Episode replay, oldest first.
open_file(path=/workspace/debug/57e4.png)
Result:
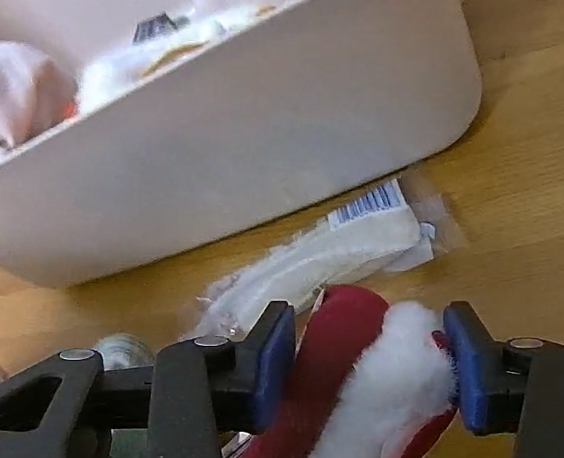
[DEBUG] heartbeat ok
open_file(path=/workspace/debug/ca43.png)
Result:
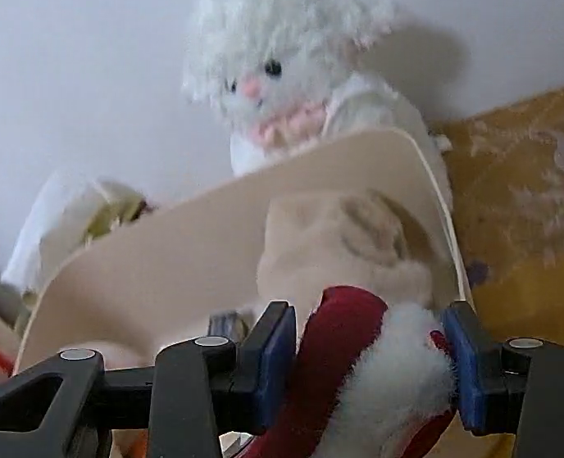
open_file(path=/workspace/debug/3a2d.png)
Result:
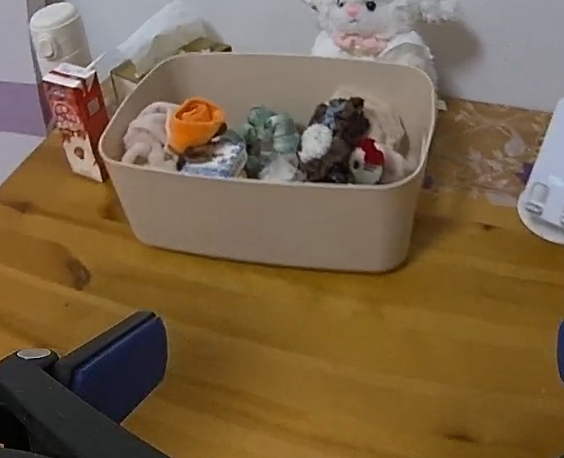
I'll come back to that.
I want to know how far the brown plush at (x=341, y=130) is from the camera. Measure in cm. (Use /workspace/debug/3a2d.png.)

55.9 centimetres.

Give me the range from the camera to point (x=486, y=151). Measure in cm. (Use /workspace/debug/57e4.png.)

24.9 centimetres.

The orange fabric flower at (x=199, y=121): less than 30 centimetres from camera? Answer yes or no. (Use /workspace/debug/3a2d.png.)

No.

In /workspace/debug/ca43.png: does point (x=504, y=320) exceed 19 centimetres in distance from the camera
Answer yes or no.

Yes.

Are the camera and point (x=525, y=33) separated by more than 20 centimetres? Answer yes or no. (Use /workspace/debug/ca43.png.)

Yes.

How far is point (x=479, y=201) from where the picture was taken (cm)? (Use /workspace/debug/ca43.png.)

42.6 centimetres.

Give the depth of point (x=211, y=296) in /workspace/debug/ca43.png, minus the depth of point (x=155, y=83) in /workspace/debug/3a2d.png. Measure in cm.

-23.8 centimetres.

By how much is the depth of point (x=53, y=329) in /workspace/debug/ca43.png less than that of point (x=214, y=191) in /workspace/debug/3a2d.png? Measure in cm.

12.8 centimetres.

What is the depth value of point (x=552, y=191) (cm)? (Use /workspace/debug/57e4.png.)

22.9 centimetres.

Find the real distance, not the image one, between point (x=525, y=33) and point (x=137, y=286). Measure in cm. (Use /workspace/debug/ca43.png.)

34.8 centimetres.

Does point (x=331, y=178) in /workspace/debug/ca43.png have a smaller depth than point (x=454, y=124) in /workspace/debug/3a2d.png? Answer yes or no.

Yes.

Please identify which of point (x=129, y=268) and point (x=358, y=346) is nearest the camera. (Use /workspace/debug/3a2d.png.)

Point (x=358, y=346).

